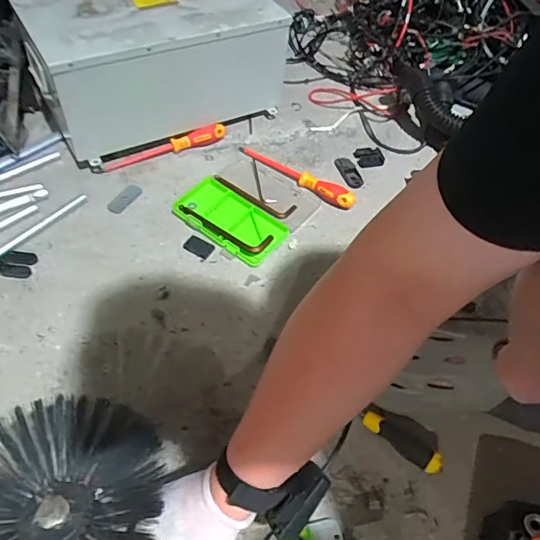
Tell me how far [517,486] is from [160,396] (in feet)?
1.535

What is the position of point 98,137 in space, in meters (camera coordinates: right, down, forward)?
(-0.329, -0.253, 0.906)

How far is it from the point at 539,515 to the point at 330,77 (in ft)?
3.127

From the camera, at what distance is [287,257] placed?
78.4cm

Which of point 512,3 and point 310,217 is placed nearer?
point 310,217

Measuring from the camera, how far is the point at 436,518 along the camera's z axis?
56.4 cm

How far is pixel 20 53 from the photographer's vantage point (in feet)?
2.923

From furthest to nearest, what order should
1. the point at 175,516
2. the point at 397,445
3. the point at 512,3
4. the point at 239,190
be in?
the point at 512,3 → the point at 239,190 → the point at 397,445 → the point at 175,516

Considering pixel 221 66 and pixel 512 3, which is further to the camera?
pixel 512 3

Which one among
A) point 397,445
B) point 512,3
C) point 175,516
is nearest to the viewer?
point 175,516

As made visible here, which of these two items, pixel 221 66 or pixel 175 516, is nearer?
pixel 175 516

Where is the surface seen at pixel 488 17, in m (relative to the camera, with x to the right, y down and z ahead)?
(0.496, -0.573, 1.075)

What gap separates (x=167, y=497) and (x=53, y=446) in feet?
0.472

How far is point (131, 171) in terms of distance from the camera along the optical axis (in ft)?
2.833

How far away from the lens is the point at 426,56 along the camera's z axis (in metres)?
1.081

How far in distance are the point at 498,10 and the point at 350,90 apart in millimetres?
386

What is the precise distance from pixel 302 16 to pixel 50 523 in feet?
3.987

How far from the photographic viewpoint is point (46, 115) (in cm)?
94.3

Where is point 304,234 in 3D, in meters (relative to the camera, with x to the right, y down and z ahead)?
(0.059, -0.061, 0.817)

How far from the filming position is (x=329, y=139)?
0.982 m

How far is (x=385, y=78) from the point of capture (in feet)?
3.551

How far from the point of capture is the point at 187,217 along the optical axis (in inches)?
31.50

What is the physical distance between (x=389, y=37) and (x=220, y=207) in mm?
665
